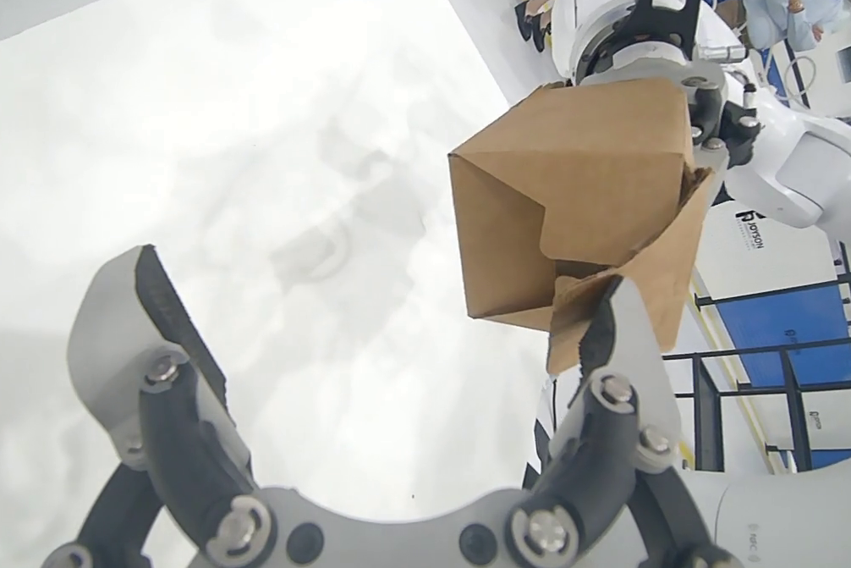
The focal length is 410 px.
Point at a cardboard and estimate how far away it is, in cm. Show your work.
Position in the image: (580, 187)
Edge pixels: (459, 241), (707, 209)
Apparent size = sqrt((707 - 459)^2 + (241 - 209)^2) = 250 px
Actual size: about 8.0 cm
Distance = focal length * actual size / apparent size = 410 * 8.0 / 250 = 13.1 cm
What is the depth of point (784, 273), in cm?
285.1
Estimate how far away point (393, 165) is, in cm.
42.6
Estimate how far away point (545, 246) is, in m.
0.14
